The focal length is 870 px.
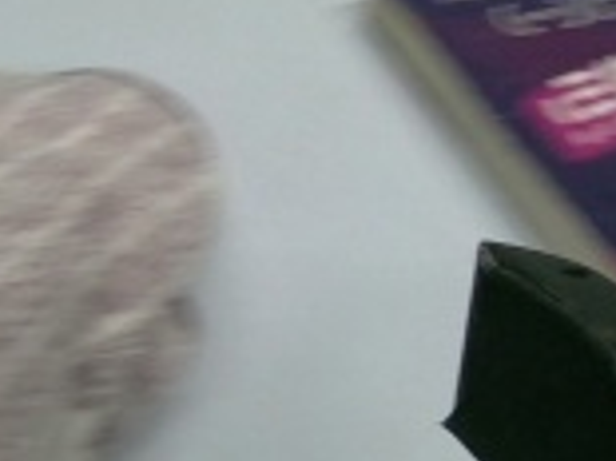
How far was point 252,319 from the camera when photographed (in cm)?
21.8

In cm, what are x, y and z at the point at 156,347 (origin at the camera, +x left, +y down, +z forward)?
(3.4, 2.6, 19.1)

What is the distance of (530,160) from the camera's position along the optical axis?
259 millimetres

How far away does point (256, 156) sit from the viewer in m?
0.251

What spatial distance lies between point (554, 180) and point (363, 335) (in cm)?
7.4

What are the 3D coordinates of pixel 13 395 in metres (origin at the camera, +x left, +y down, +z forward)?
(0.054, 0.031, 0.151)

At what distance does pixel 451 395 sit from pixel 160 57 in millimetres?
132

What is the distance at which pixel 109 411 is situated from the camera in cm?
18.2

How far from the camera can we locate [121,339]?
0.593 ft

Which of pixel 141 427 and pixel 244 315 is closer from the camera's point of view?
pixel 141 427

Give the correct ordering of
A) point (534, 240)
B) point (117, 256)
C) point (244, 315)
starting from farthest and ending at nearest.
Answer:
1. point (534, 240)
2. point (244, 315)
3. point (117, 256)

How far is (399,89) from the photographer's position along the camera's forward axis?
279 millimetres

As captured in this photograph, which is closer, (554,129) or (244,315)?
(244,315)

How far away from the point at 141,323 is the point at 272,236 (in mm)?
61

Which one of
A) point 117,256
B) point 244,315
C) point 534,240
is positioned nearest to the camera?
point 117,256

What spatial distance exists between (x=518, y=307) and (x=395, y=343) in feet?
0.416

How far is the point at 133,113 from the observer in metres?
0.202

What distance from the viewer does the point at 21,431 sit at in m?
0.149

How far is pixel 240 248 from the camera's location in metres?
0.230

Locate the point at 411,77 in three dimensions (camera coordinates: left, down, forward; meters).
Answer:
(-0.030, -0.047, 0.284)

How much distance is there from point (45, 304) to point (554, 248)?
14.7 cm

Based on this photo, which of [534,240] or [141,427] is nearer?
[141,427]
